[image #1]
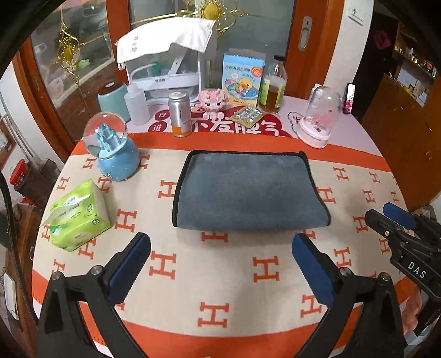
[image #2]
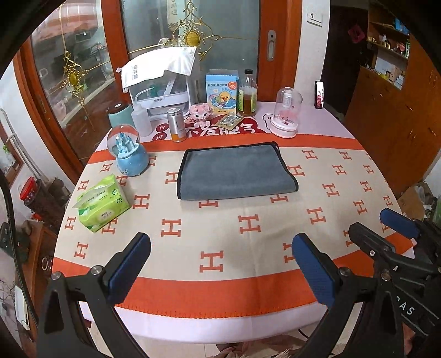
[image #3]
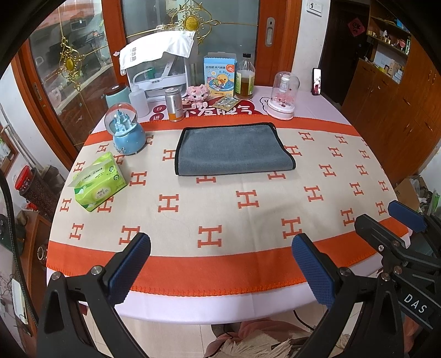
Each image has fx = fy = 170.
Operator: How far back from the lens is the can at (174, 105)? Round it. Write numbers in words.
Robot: forty-nine centimetres
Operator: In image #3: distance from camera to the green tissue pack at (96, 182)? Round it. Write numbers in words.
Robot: thirty-two centimetres
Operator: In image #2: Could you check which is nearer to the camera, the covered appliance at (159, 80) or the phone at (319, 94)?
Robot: the covered appliance
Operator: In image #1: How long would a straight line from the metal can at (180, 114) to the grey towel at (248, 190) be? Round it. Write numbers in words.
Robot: twenty-four centimetres
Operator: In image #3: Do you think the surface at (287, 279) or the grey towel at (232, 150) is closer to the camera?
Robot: the surface at (287, 279)
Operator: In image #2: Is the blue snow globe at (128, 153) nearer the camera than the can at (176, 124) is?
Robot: yes
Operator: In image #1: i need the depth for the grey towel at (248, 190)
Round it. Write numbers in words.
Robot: thirty-two centimetres
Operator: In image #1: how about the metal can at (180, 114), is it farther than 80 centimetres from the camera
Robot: no
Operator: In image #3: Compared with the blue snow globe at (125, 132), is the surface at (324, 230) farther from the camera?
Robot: no
